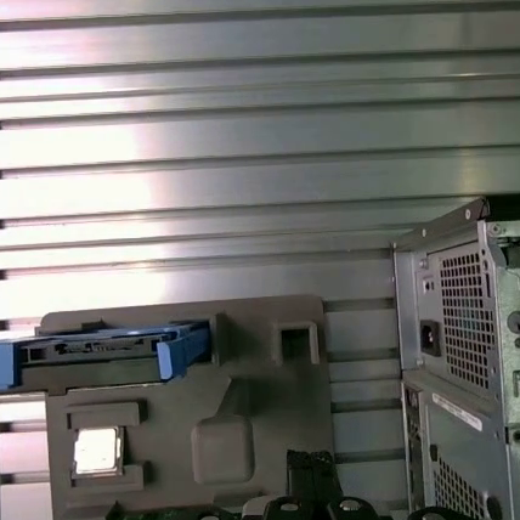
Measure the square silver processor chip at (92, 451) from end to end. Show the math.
True span ≈ 3.5 cm
Endpoints: (74, 451), (122, 451)
Apparent span = 122 - 74 = 48 px
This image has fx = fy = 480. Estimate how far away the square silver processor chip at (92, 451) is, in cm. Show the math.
Depth = focal length × true span / apparent span = 480 × 3.5 / 48 = 35.0 cm
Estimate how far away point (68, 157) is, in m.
0.378
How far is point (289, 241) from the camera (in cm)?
38.0
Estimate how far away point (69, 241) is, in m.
0.377
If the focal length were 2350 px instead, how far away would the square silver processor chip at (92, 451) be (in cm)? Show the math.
Depth = focal length × true span / apparent span = 2350 × 3.5 / 48 = 171.4 cm
